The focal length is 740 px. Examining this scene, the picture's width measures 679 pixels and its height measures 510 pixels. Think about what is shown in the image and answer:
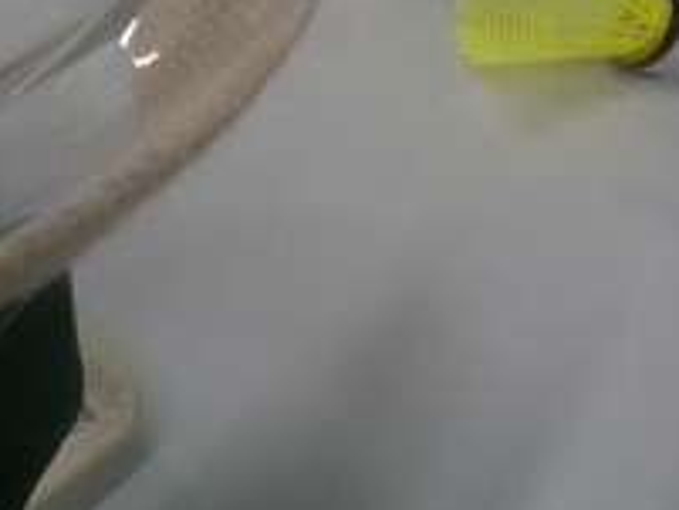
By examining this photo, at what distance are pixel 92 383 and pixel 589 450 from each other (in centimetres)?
10.6

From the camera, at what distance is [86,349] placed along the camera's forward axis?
0.150 metres

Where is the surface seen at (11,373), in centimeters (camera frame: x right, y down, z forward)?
(-3.3, 1.2, 7.3)

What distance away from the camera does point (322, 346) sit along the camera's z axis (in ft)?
0.543

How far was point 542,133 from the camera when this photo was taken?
9.05 inches

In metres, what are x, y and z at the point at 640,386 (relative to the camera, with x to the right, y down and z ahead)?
(0.072, 0.031, 0.176)

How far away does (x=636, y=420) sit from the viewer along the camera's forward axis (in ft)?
0.556

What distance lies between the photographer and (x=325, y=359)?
163 mm

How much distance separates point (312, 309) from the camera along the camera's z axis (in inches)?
6.74

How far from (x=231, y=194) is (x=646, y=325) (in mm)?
112

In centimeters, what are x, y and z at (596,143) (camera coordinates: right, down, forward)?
(8.2, -3.5, 23.2)

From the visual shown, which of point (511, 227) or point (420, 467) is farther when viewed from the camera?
point (511, 227)

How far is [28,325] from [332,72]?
0.171 meters

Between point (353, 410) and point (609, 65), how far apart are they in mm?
175

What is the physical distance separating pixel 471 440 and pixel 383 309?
0.036m

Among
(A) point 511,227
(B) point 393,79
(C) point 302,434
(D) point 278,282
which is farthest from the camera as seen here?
(B) point 393,79

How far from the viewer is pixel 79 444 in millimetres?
132

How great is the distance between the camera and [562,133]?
0.232 m

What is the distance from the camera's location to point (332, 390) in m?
0.159

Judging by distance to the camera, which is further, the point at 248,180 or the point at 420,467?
the point at 248,180

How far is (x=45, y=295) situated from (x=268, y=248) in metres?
0.103

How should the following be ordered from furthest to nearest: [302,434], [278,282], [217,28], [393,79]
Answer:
[393,79] > [278,282] > [302,434] > [217,28]
